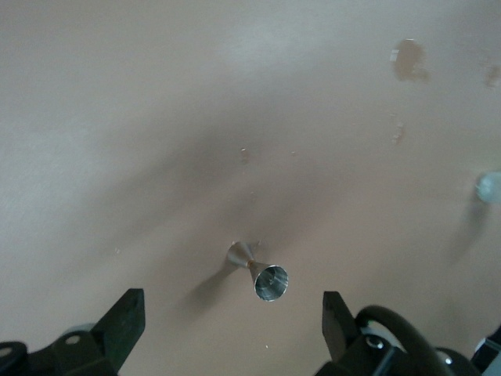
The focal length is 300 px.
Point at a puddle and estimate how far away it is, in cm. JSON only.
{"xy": [408, 60], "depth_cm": 58.3}
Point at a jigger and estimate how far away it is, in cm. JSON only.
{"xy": [260, 272], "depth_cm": 37.6}
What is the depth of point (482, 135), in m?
0.704
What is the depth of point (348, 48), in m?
0.524
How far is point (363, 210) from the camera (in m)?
0.585
